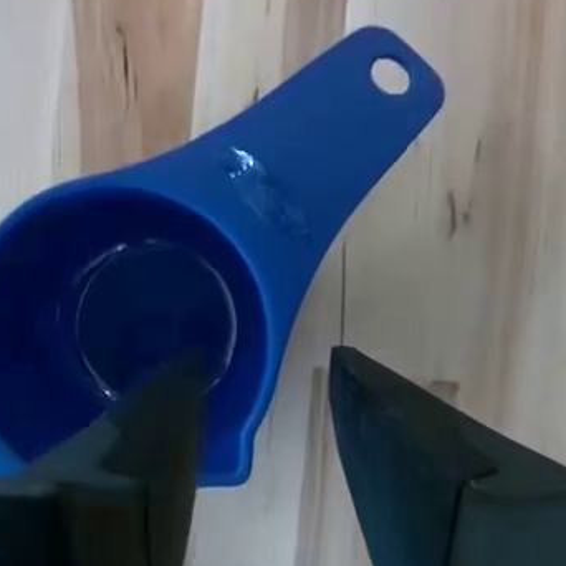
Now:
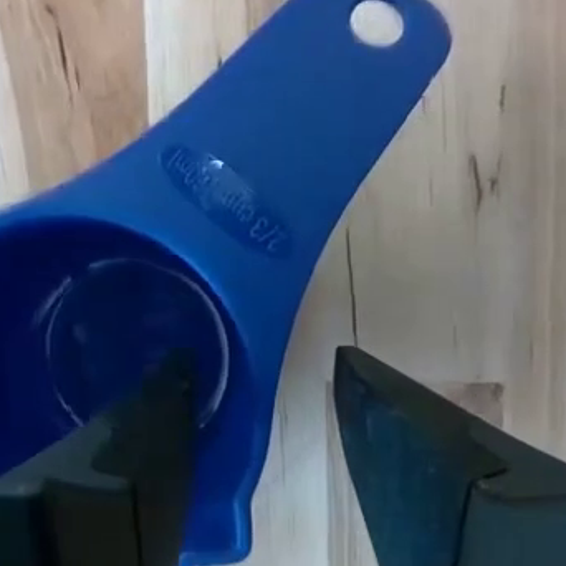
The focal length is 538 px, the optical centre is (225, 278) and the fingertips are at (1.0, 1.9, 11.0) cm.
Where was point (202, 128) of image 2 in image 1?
[252, 134]
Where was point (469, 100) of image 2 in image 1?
[451, 148]
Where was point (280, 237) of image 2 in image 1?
[301, 226]
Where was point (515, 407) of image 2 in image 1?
[467, 404]
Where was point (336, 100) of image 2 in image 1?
[355, 128]
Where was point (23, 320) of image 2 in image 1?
[66, 282]
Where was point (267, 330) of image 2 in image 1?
[284, 300]
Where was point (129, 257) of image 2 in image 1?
[165, 239]
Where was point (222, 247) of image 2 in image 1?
[257, 228]
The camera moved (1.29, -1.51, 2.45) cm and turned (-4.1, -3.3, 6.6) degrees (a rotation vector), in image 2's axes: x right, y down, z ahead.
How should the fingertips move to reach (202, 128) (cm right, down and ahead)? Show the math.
Same point in image 1: (252, 134)
Lens distortion: small
Without the rotation = (252, 134) rotated by (4.1, 3.3, -6.6) degrees = (265, 87)
Disparity in x = 265 - 202 = 63 px
Pixels from centre = 265 - 225 = 40 px
Depth = (focal length * move right - pixels from centre * move ahead) / disparity = (538 * 1.29 - 40 * 2.45) / 63 = (694.02 - 98) / 63 = 596.02 / 63 = 9.5 cm
Right of the camera = (x - centre x) * depth / focal length = (202 - 225) * 9.5 / 538 = -0.4 cm
Down from the camera = (y - centre y) * depth / focal length = (128 - 278) * 9.5 / 538 = -2.6 cm
From the fingertips = (right, down, depth) - fingertips = (-0.4, -2.6, 9.5) - (1.0, 1.9, 11.0) = (-1.4, -4.5, -1.5) cm
Between the fingers? no
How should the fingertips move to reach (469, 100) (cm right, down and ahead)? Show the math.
Same point in image 1: (451, 148)
Lens distortion: small
Without the rotation = (451, 148) rotated by (4.1, 3.3, -6.6) degrees = (474, 74)
Disparity in y = 74 - 100 = -26 px
Pixels from centre = 74 - 278 = -204 px
Depth = (focal length * move down - pixels from centre * move ahead) / disparity = (538 * (-1.51) - (-204) * 2.45) / (-26) = (-812.38 - (-499.8)) / (-26) = -312.58 / (-26) = 12.0 cm
Right of the camera = (x - centre x) * depth / focal length = (469 - 225) * 12.0 / 538 = 5.4 cm
Down from the camera = (y - centre y) * depth / focal length = (100 - 278) * 12.0 / 538 = -4.0 cm
From the fingertips = (right, down, depth) - fingertips = (5.4, -4.0, 12.0) - (1.0, 1.9, 11.0) = (4.4, -5.9, 1.0) cm
Between the fingers? no
